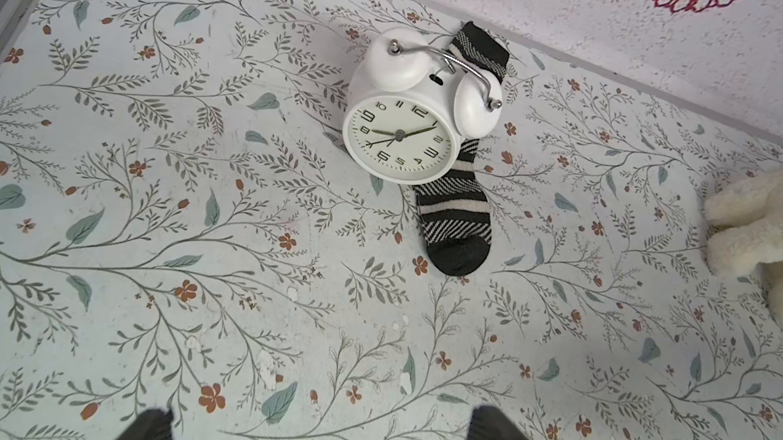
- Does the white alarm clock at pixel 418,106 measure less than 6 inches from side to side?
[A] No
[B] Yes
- B
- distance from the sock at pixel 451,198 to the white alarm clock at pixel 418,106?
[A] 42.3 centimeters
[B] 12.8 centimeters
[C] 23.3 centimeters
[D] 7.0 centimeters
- B
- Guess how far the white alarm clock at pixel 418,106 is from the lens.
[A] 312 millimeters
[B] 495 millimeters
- A
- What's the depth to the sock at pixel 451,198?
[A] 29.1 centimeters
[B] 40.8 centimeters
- B
